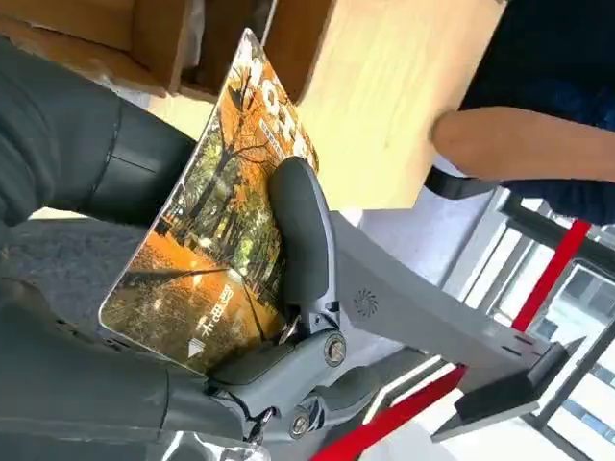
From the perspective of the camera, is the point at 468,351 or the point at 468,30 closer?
the point at 468,30

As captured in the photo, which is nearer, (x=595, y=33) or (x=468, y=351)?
(x=595, y=33)

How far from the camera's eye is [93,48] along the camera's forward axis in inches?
8.00

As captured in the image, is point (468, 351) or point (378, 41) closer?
point (378, 41)

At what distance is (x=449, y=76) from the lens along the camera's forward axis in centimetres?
54.3

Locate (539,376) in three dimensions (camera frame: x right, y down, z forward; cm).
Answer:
(54.1, 34.2, 96.6)

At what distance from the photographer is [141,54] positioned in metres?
0.21

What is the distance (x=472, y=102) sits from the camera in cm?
67.2

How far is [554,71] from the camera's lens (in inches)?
24.00

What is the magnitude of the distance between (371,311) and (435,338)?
230 millimetres

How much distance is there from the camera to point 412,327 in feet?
4.01

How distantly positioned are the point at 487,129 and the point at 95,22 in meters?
0.48

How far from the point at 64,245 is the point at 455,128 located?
40.30 inches

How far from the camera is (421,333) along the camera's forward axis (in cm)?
120.2

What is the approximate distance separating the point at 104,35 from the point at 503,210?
3.38 metres

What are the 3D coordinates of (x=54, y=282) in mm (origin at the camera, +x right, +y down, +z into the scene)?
(-700, 145, 1131)

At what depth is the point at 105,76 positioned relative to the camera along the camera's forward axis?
17.9 cm
